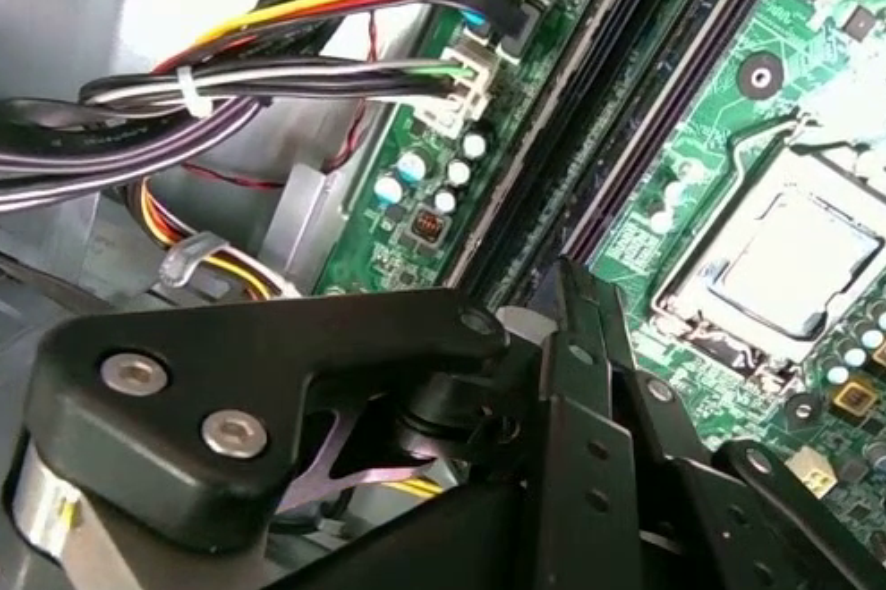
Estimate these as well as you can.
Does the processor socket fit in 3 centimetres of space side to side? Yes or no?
no
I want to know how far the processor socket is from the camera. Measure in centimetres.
20
